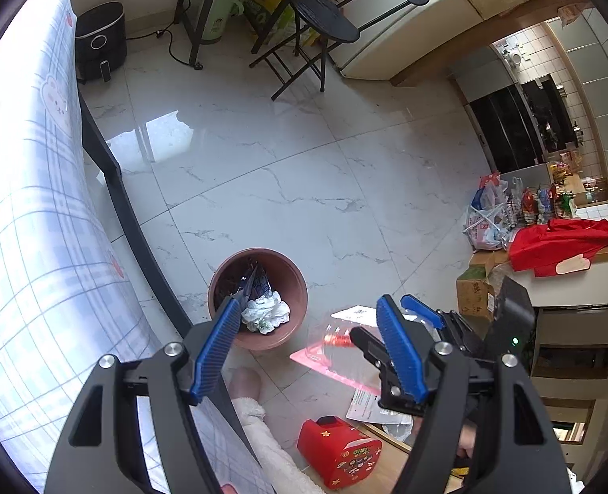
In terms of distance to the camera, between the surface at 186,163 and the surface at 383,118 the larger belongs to the surface at 383,118.
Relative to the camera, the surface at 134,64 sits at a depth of 0.63 meters.
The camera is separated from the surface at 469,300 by 1.43 meters.
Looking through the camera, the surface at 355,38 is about 0.63 meters away.
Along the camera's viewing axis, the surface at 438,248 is 1.41 meters out.
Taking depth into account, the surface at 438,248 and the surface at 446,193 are 0.45 meters apart.
